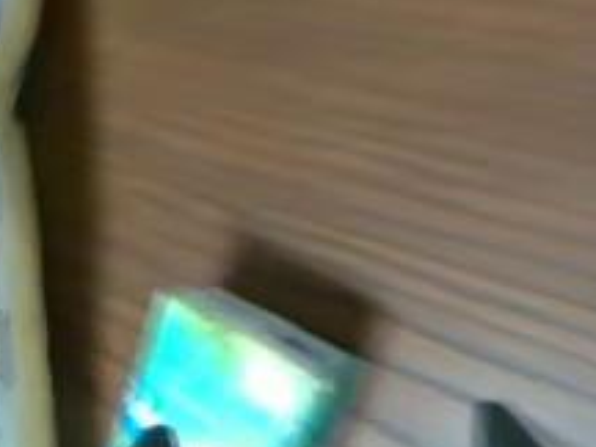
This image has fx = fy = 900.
the point at (332, 288) depth from viewpoint: 0.245 m.
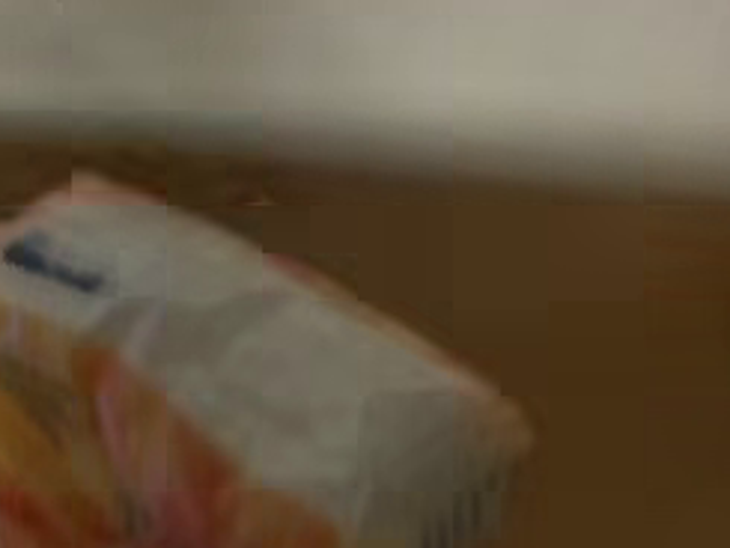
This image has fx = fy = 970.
the point at (713, 537) depth from viewpoint: 0.464 m.
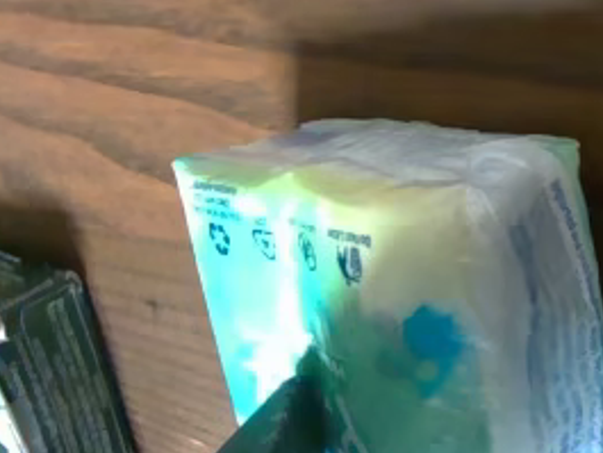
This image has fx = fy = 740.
the point at (144, 149) depth from viewpoint: 0.149 m.
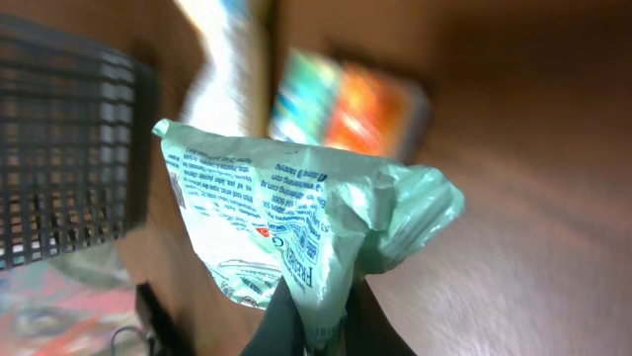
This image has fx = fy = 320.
the point at (441, 124) depth from viewpoint: 0.194 m.
